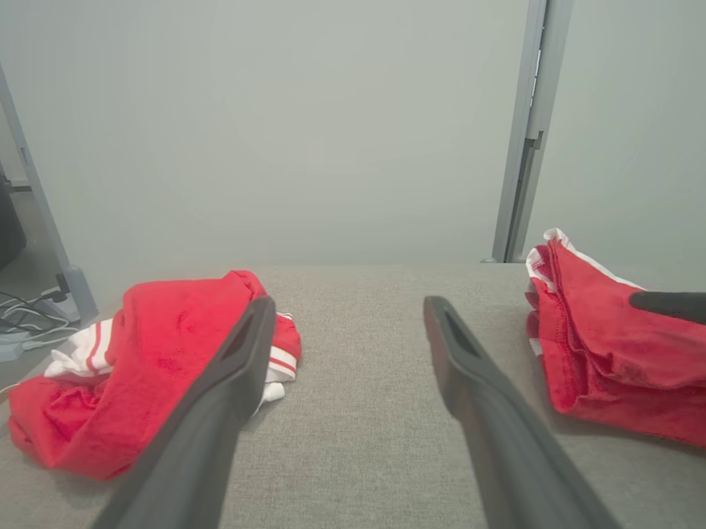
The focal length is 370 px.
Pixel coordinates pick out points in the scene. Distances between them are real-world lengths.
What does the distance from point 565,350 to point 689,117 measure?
0.76 metres

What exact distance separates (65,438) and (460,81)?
732mm

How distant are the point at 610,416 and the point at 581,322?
5.9cm

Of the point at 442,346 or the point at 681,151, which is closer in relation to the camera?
the point at 442,346

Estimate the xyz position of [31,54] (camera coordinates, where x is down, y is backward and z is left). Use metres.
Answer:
(-0.381, -0.645, 0.582)

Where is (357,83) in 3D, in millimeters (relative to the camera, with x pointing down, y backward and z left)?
(-330, -676, -9)

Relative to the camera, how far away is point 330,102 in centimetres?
69.0

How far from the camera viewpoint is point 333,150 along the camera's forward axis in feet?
2.39

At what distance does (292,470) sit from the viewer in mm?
228

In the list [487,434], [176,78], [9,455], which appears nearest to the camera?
[487,434]

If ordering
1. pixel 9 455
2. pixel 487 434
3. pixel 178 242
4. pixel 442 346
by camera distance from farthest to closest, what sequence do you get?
pixel 178 242
pixel 9 455
pixel 442 346
pixel 487 434

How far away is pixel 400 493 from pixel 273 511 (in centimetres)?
7.1

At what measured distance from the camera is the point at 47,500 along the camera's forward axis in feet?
0.72

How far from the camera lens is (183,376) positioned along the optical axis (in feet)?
0.81

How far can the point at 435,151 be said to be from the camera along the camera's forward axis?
73.0cm

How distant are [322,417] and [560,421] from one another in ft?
0.53

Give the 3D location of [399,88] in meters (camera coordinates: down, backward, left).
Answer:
(-0.322, -0.679, -0.085)

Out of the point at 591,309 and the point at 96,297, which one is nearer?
the point at 591,309

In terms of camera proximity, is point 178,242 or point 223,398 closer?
point 223,398

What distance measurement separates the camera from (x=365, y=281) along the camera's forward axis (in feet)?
1.52

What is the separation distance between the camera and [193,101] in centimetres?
68.8

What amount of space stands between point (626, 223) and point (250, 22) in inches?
33.47

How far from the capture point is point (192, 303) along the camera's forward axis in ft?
0.98
